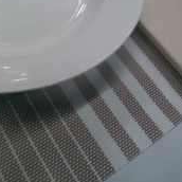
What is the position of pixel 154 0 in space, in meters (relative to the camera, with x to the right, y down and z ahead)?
(0.062, -0.089, 0.222)

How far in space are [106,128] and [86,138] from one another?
0.016 metres

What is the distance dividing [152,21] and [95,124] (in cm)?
11.2

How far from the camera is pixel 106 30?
16.6 centimetres

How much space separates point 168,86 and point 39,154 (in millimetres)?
113

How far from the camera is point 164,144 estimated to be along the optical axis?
16.9 cm

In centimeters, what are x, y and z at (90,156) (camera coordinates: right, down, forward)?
(0.0, 4.4, 15.7)

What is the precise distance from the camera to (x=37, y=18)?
0.190 meters

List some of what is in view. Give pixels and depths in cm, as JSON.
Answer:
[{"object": "striped placemat", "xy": [52, 147], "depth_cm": 15.6}, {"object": "white deep plate", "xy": [9, 11], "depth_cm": 19.0}]

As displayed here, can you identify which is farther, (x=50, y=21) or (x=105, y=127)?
(x=50, y=21)

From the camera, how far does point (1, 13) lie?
0.188 metres

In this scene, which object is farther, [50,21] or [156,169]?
[50,21]

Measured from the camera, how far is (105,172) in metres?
0.155

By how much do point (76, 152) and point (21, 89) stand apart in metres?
0.057

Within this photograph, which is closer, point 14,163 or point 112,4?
point 14,163

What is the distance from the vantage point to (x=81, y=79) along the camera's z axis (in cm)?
18.0

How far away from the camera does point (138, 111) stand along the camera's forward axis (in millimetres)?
176

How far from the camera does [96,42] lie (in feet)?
0.522
